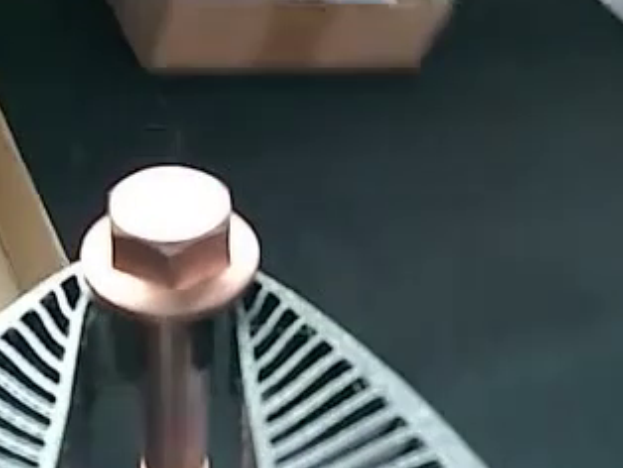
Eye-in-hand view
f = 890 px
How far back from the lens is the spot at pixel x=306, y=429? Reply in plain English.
It's 9.7 centimetres away.

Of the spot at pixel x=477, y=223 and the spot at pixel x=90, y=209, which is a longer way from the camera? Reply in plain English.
The spot at pixel x=477, y=223, I'd say.

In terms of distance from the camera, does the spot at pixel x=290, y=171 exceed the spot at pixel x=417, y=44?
no

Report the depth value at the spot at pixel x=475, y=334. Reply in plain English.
The depth is 43.7 centimetres.

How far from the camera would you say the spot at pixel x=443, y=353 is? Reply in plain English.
41.7 centimetres, roughly.

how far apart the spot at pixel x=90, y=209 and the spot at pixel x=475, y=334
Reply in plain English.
Roughly 19.0 centimetres in a straight line.

